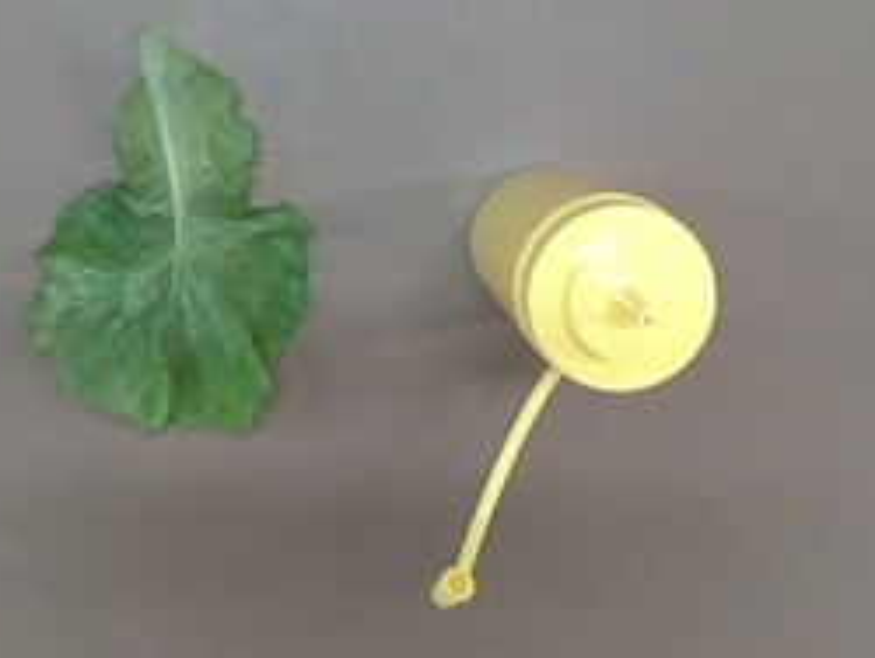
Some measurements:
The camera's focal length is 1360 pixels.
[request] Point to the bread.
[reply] I'd need a view that shows the bread, and this one doesn't.
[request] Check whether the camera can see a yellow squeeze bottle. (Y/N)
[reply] Y
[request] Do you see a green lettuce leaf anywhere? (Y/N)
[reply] Y
